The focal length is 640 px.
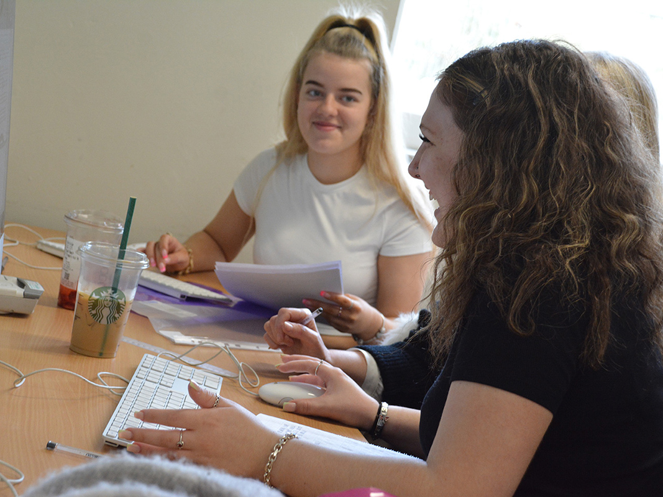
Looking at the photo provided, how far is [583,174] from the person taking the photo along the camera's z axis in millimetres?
772

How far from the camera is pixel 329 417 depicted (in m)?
0.96

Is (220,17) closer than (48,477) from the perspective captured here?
No

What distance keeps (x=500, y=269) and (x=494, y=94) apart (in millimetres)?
239

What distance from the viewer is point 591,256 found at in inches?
28.6

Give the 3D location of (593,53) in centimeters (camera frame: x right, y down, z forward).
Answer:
(51, -38, 125)

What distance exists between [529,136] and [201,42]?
1.50 m

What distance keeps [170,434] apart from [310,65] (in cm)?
128

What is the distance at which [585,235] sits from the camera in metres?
0.74

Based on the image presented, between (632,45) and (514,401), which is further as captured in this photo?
(632,45)

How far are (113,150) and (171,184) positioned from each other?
8.5 inches

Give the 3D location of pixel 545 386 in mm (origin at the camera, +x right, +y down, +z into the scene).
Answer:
(218, 140, 651)

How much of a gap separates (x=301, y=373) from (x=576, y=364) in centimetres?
57

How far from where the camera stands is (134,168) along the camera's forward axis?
6.93ft

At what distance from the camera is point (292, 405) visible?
0.94m

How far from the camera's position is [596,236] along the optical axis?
0.75 m

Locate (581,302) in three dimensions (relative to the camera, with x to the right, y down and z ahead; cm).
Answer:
(27, 6, 69)

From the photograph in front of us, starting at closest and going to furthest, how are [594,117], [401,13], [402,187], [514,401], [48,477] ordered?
1. [48,477]
2. [514,401]
3. [594,117]
4. [402,187]
5. [401,13]

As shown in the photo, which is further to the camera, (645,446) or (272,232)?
(272,232)

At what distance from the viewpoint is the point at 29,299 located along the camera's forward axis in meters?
1.08

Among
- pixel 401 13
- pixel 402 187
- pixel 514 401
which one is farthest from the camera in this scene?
pixel 401 13

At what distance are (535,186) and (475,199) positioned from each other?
3.0 inches

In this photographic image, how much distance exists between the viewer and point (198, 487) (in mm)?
385
